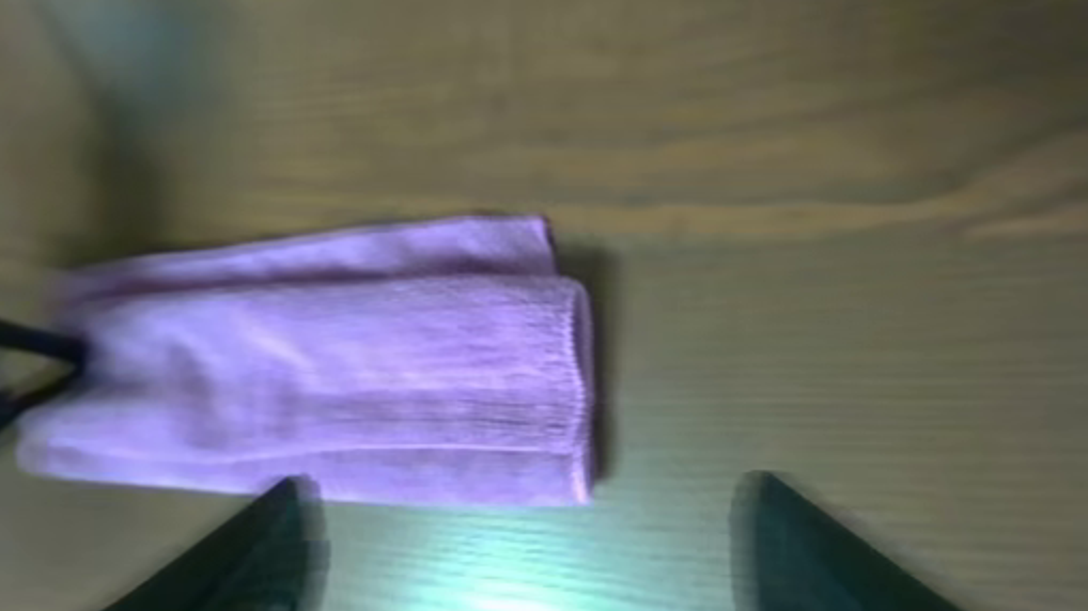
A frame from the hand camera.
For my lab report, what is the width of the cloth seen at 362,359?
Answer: 0.114 m
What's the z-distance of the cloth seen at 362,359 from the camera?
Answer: 0.325 m
